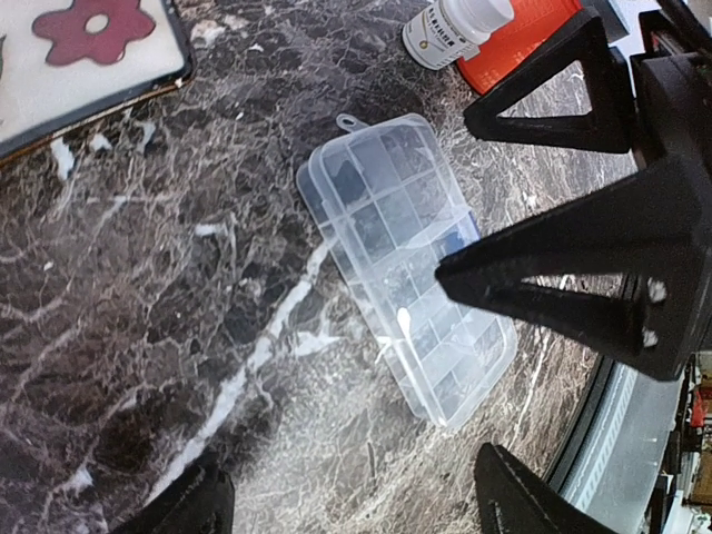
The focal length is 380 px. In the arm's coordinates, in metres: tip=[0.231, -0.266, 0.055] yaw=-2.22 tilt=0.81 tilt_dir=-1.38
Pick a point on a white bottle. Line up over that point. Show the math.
White bottle: pixel (451, 28)
Going straight down, the gripper lands at: (285, 434)
Gap right in the image ≈ 0.068 m
Gap up in the image ≈ 0.185 m
Image right, in the arm's axes = (cos(yaw), sin(yaw)) = (cos(-2.22), sin(-2.22)) = (-0.605, -0.797)
Image up, in the arm's axes = (-sin(yaw), cos(yaw)) = (0.797, -0.605)
Move = gap right × image right + gap up × image up = 0.068 × (-0.605, -0.797) + 0.185 × (0.797, -0.605) = (0.106, -0.166) m
Target = tip + move = (0.231, -0.266) + (0.106, -0.166) = (0.337, -0.432) m
Distance to move = √(0.106² + (-0.166)²) = 0.197 m
Lined up to begin with (within 0.02 m)? 0.197 ≥ 0.02, so no
